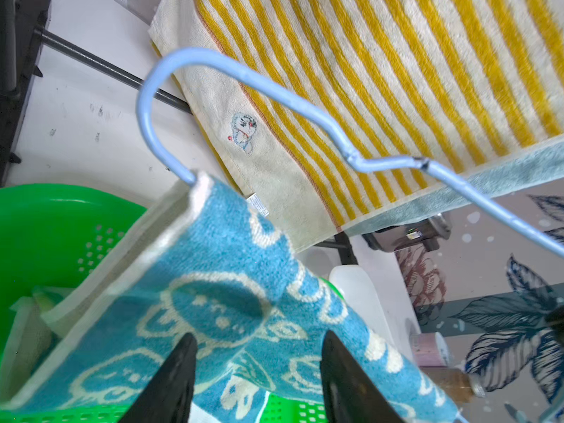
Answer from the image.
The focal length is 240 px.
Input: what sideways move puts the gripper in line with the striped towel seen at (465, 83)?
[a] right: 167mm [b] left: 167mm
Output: [a] right: 167mm
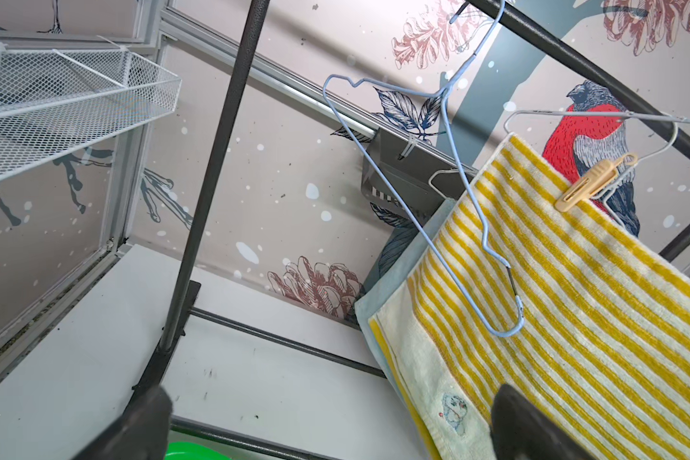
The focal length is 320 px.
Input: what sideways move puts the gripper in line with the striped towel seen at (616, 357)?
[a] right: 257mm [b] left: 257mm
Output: [a] right: 257mm
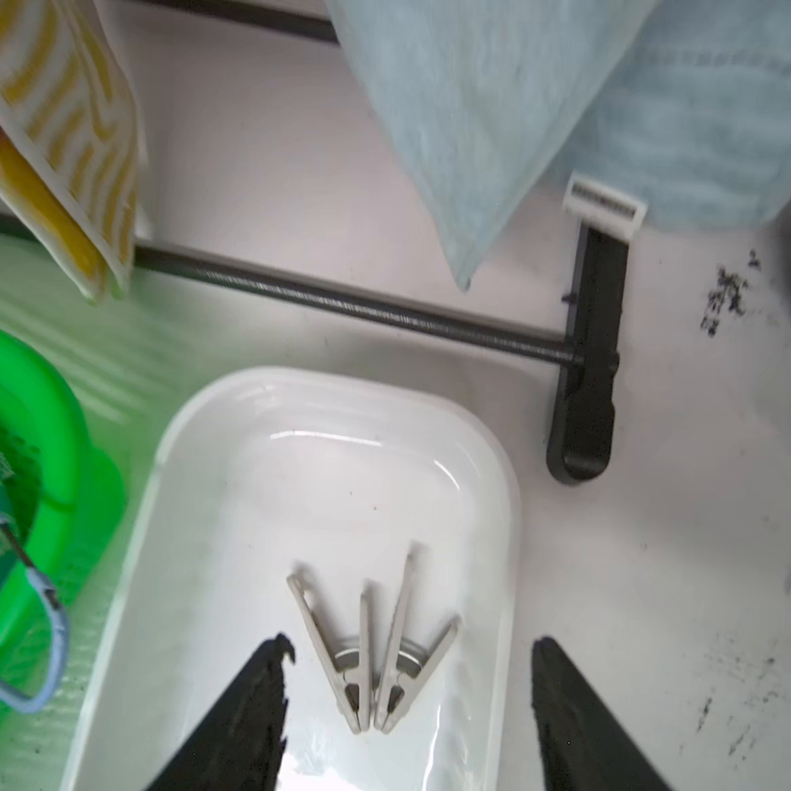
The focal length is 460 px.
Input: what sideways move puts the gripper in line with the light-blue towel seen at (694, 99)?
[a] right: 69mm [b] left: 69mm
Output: [a] right: 69mm
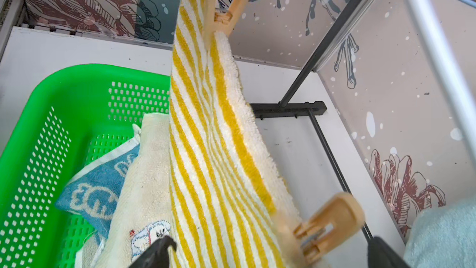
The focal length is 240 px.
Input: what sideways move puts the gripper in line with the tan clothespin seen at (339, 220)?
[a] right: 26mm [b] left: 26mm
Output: [a] right: 26mm
